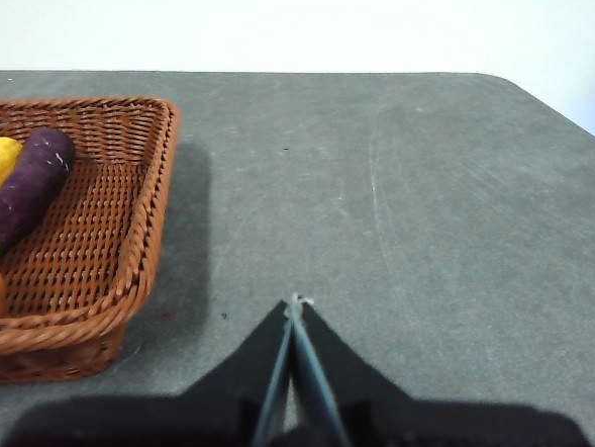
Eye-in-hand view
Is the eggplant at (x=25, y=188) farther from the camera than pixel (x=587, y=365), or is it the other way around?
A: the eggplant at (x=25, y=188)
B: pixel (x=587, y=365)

A: the eggplant at (x=25, y=188)

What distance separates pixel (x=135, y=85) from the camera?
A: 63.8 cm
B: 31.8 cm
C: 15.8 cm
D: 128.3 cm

A: 63.8 cm

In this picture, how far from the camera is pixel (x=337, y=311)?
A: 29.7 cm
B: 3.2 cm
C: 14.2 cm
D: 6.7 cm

A: 29.7 cm

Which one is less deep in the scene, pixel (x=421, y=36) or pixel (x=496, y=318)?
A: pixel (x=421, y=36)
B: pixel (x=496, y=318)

B: pixel (x=496, y=318)

